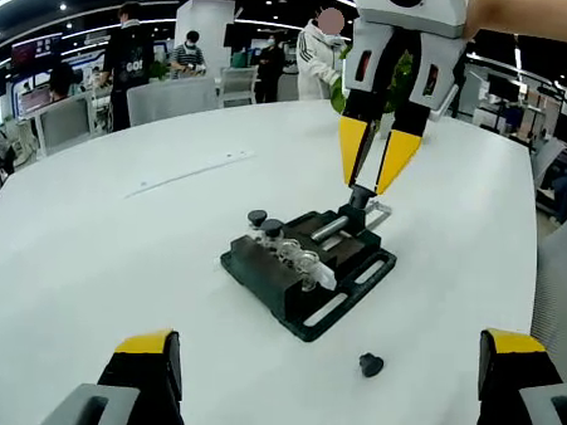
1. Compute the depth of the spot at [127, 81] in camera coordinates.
171.9cm
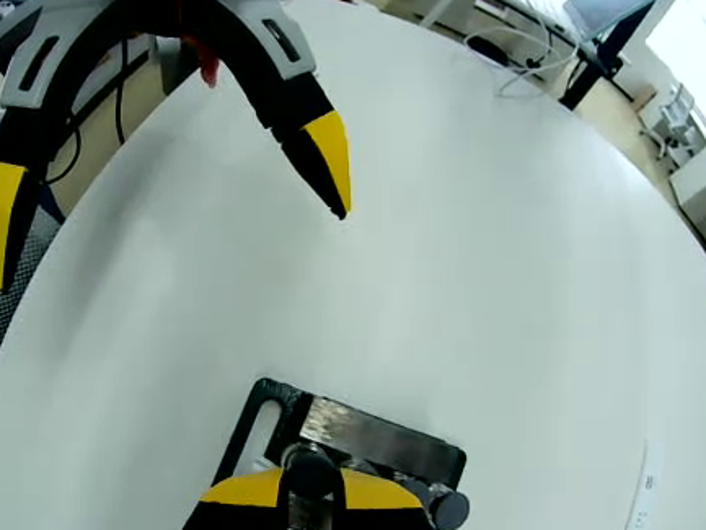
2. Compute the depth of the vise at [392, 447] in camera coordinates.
14.4cm
